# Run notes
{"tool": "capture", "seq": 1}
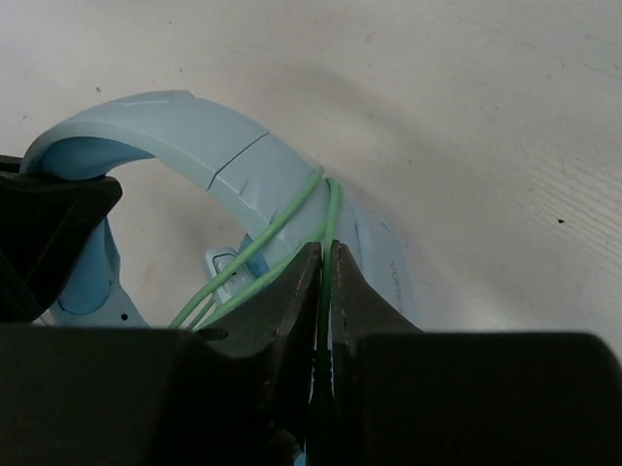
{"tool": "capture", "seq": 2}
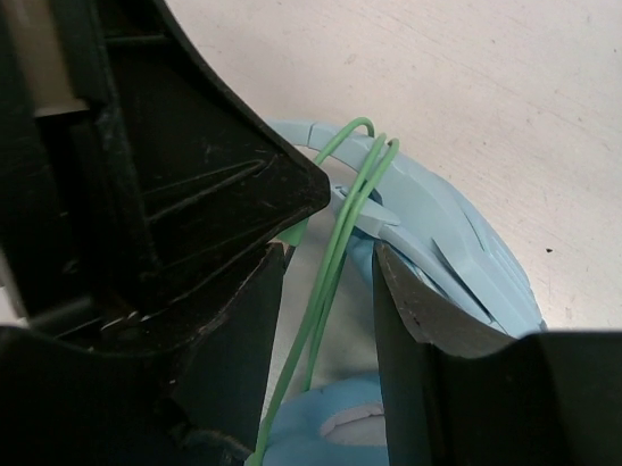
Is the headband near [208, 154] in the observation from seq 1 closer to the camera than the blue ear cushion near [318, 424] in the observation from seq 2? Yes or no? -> Yes
